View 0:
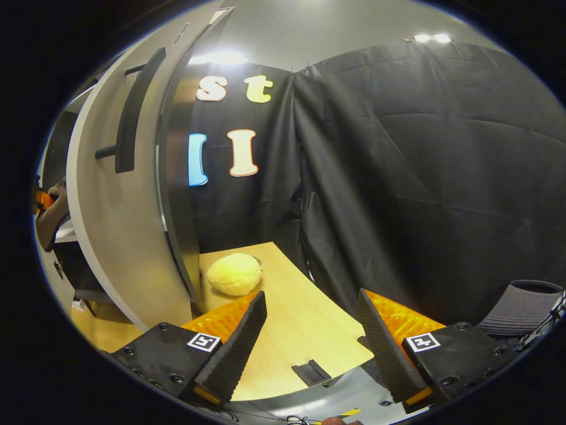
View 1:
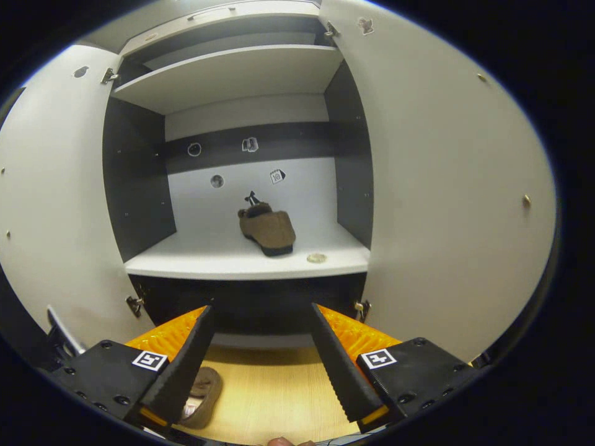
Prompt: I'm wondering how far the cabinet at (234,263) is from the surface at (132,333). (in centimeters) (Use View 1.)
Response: 30.2

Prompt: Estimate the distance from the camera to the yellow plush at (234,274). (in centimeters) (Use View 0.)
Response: 52.8

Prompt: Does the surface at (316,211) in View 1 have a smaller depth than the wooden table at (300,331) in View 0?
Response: no

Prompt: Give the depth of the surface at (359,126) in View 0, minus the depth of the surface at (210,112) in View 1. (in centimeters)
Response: 19.3

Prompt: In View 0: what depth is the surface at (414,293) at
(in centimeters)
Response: 55.1

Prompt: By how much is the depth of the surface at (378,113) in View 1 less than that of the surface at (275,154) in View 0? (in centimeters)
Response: 78.6

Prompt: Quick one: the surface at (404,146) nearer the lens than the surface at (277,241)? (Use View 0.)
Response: yes

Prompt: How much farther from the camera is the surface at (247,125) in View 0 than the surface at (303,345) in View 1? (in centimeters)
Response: 58.0

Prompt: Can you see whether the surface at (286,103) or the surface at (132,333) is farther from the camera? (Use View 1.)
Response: surface at (286,103)

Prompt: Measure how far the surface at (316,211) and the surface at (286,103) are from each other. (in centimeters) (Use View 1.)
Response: 37.4

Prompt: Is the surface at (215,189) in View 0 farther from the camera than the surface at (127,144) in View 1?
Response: yes

